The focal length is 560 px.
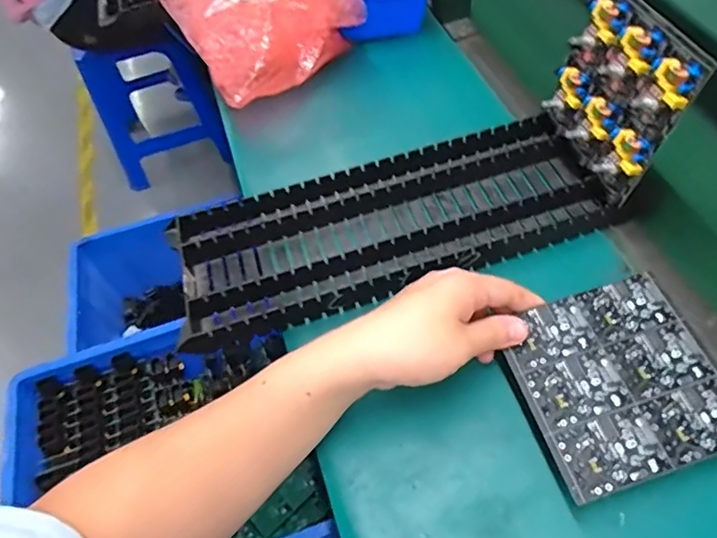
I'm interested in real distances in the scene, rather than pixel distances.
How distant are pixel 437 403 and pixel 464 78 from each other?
47.9 cm

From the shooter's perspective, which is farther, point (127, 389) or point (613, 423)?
point (127, 389)

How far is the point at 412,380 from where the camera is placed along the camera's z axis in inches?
15.17

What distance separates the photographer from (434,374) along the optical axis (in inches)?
15.21

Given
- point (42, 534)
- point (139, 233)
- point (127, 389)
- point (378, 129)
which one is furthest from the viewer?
point (139, 233)

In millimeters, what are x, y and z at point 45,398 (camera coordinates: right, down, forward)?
(-517, 215, 963)

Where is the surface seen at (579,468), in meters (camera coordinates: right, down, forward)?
(0.146, 0.131, 0.365)

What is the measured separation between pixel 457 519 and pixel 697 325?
241mm

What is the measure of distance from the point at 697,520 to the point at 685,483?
0.90 inches

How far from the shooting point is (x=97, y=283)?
53.47 inches

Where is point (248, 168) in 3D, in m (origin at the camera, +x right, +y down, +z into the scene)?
(-0.135, -0.123, 0.701)

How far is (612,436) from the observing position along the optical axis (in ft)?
1.226

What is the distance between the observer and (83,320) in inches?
54.31

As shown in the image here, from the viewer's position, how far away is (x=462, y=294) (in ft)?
1.281

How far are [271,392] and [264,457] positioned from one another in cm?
4.6

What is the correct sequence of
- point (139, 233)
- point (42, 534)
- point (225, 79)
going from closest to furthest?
point (42, 534) → point (225, 79) → point (139, 233)

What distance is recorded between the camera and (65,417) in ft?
3.056

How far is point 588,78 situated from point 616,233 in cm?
14.1

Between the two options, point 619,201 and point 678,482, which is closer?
point 678,482

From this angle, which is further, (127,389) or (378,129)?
(127,389)

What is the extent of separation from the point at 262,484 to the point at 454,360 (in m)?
0.160

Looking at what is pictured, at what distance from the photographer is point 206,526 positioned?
1.283ft

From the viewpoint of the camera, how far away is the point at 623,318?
1.373 ft
